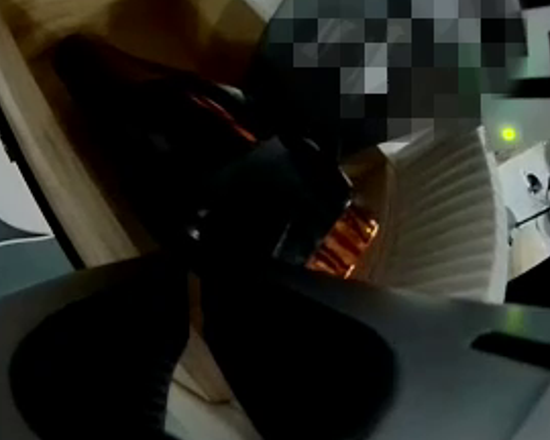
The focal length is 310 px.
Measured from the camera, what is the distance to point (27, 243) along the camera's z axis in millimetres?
598

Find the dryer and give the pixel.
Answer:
(288, 206)

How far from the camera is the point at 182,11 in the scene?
24.4 centimetres

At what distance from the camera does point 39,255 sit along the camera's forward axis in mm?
614

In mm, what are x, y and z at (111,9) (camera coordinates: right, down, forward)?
(-135, -173, 190)

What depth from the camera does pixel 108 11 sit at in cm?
19.1

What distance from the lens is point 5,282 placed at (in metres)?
0.553

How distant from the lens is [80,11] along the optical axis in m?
0.169

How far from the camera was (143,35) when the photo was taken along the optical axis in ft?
0.780

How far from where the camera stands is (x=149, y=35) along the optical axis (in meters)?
0.242
